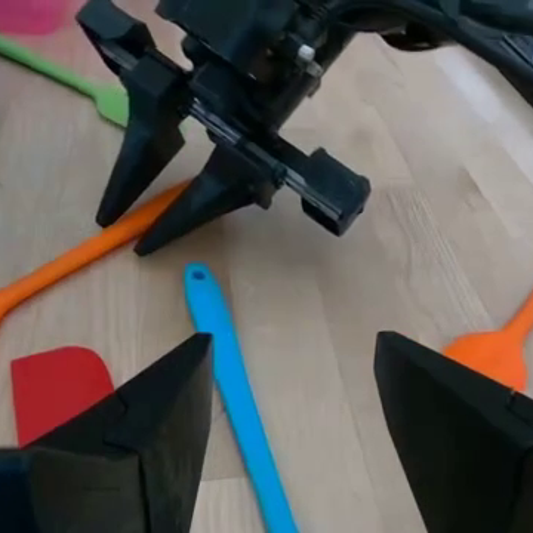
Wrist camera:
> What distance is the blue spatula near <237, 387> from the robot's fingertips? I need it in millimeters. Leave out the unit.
101
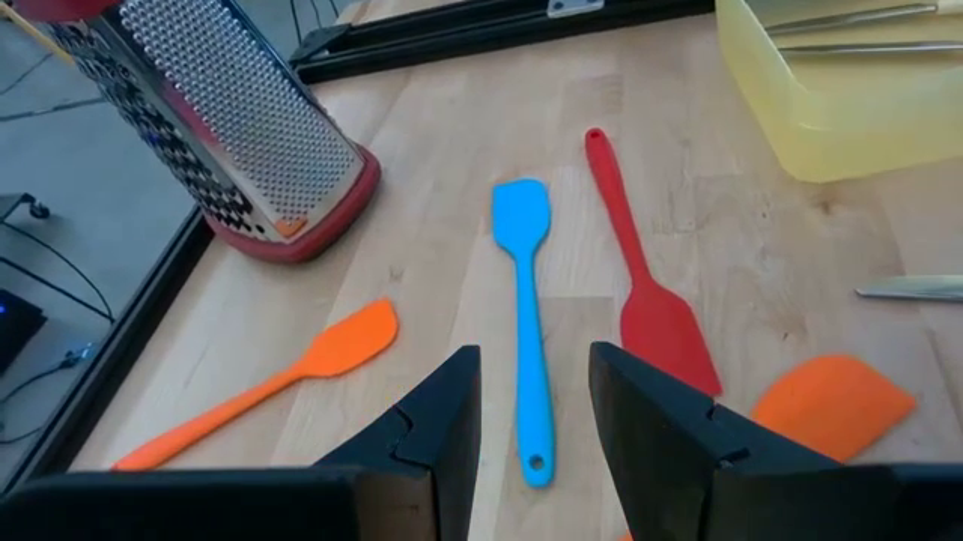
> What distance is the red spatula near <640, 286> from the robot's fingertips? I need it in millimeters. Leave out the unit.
182
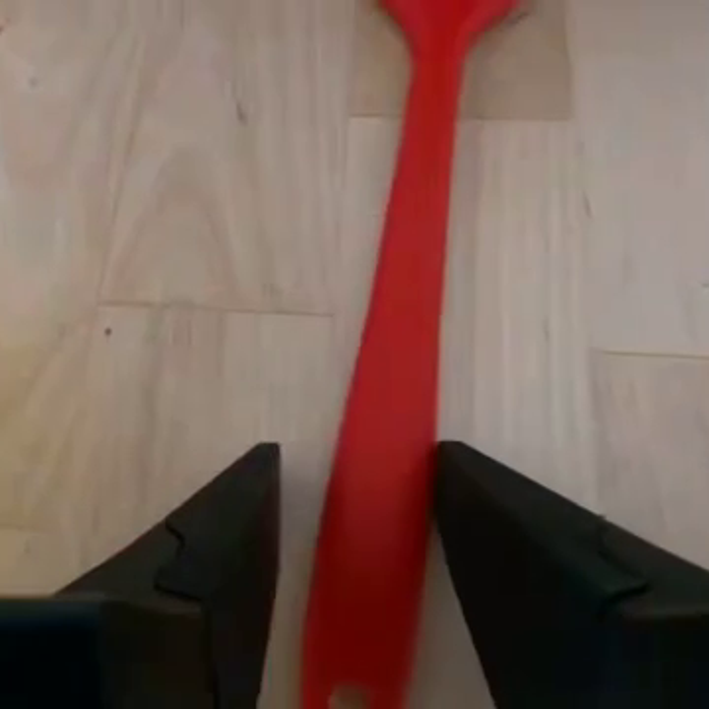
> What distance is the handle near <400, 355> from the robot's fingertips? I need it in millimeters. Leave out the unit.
22
